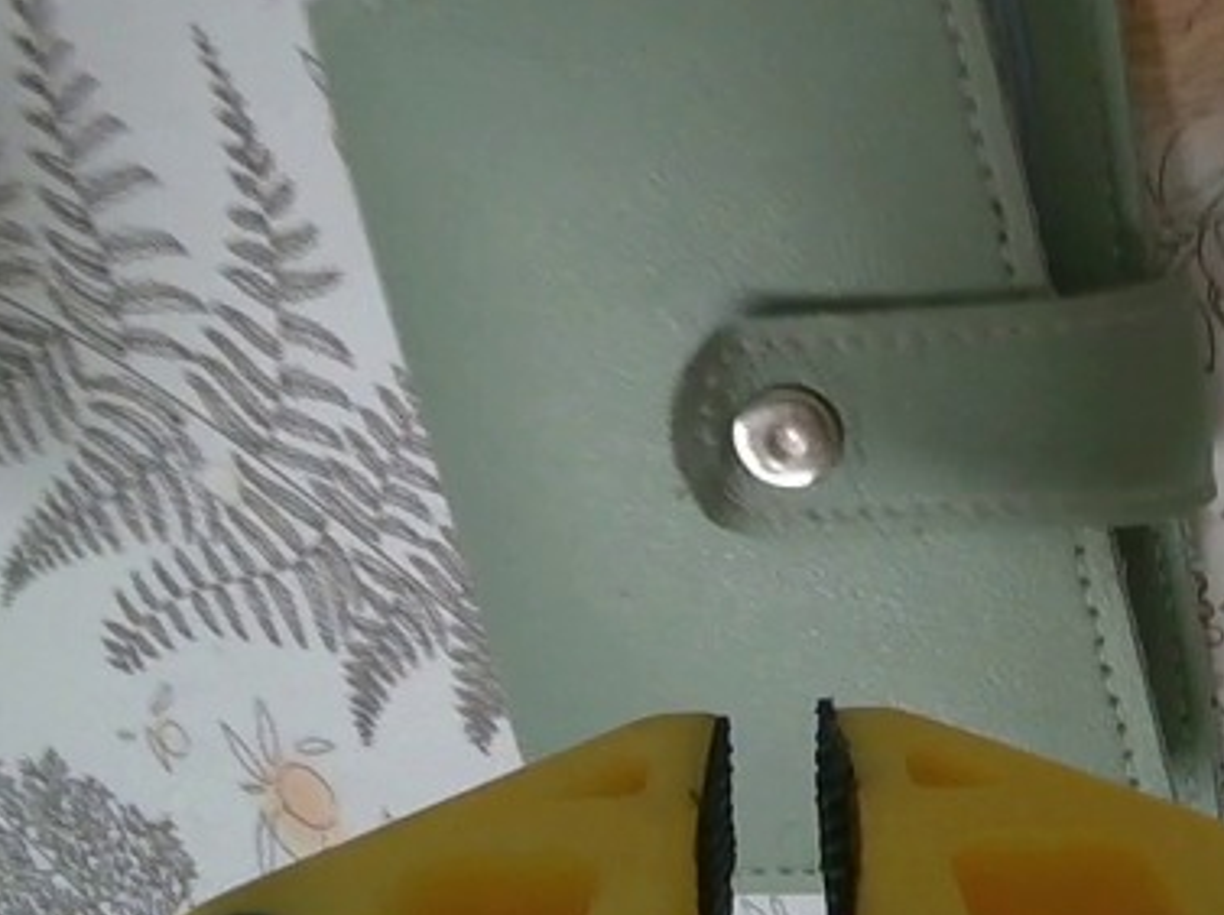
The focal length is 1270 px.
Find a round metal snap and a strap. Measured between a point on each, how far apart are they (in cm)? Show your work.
Round metal snap: at (790, 433), depth: about 11.7 cm
Strap: at (1027, 407), depth: about 11.2 cm
Difference across the image: about 2.1 cm
Depth difference = 11.7 - 11.2 = 0.5 cm
Straight-line distance = sqrt(difference across the image^2 + depth difference^2) = sqrt(2.1^2 + 0.5^2) = 2.2 cm
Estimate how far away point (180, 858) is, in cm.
19.7
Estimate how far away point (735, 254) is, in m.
0.119
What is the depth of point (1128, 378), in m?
0.110
